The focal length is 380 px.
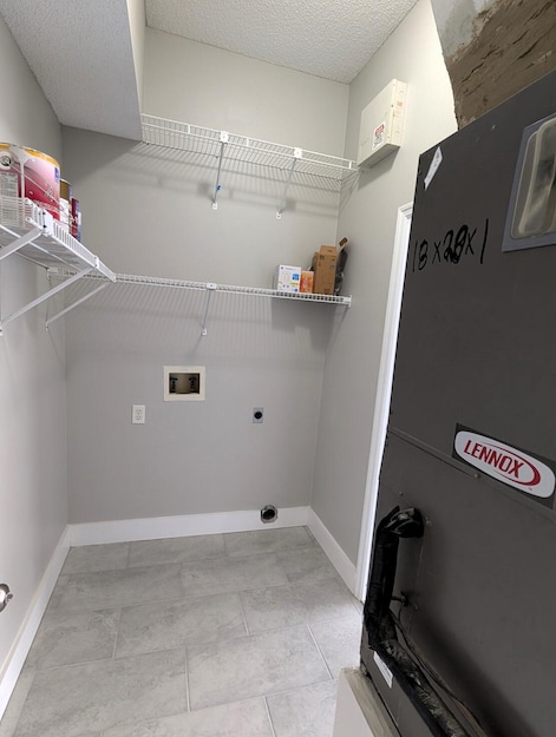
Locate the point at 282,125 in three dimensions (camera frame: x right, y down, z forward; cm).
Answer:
(3, -143, 227)

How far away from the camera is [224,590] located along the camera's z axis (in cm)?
206

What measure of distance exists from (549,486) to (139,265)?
2.22 meters

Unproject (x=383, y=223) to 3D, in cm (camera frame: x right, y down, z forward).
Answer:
(55, -75, 198)

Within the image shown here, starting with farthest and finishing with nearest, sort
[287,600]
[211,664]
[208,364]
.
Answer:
[208,364] > [287,600] > [211,664]

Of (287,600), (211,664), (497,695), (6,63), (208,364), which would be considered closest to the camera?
(497,695)

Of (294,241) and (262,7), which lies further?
(294,241)

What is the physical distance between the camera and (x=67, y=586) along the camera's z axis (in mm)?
2009

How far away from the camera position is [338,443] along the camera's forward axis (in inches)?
93.8

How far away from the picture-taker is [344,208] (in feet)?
7.83

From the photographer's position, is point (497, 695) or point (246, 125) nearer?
point (497, 695)

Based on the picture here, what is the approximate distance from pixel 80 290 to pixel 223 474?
4.69 ft

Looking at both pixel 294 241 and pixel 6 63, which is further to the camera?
pixel 294 241

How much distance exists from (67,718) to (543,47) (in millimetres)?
2277

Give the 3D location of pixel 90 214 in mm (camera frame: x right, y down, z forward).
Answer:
(-1022, -838, 2100)

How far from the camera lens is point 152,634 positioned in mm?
1743

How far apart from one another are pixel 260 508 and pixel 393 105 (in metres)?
2.48

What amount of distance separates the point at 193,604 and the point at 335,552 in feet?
2.94

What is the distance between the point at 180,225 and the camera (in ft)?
7.32

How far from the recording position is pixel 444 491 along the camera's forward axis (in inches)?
23.3

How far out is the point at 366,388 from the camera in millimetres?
2081

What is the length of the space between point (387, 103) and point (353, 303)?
0.97 m

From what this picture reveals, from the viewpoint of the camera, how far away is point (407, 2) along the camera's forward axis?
176 cm
